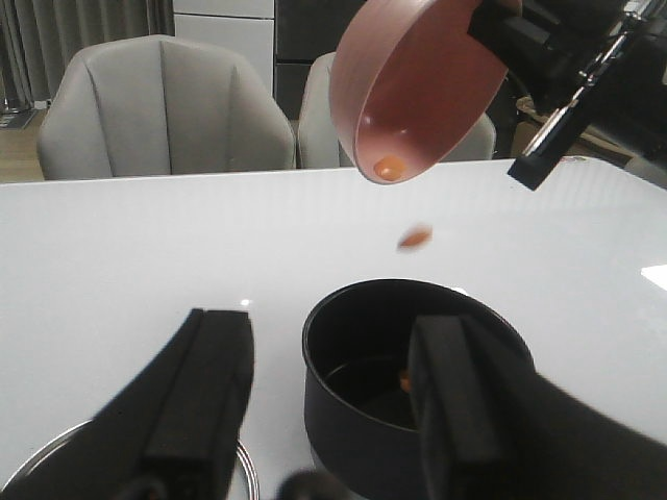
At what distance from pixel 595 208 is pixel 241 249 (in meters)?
0.589

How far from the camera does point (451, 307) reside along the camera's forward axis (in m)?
0.445

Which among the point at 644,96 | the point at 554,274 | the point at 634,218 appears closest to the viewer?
the point at 644,96

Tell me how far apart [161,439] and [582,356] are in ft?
1.735

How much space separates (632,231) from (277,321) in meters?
0.577

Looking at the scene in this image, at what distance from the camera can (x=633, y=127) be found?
28.7 cm

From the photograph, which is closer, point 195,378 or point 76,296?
point 195,378

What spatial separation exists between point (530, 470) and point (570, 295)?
0.599 meters

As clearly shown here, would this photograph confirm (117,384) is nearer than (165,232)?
Yes

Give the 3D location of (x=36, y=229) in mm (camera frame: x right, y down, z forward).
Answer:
(-386, 4, 669)

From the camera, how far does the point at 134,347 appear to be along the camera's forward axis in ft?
1.596

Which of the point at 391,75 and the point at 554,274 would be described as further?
the point at 554,274

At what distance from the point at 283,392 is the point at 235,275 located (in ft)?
0.654

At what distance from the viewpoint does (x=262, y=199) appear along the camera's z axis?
80.0 cm

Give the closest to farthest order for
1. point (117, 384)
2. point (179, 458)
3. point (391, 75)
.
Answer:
point (179, 458) → point (391, 75) → point (117, 384)

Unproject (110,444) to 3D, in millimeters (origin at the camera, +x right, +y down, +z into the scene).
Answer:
(-31, 30, 71)

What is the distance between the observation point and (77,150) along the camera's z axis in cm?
97.5

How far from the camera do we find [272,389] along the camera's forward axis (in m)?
0.444

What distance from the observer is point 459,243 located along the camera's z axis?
28.19 inches

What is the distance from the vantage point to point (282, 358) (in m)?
0.480

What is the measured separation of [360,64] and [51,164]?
2.805 ft

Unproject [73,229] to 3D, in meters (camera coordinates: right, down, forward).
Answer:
(-0.342, 0.004, 0.675)

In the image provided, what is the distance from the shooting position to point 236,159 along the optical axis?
1123mm
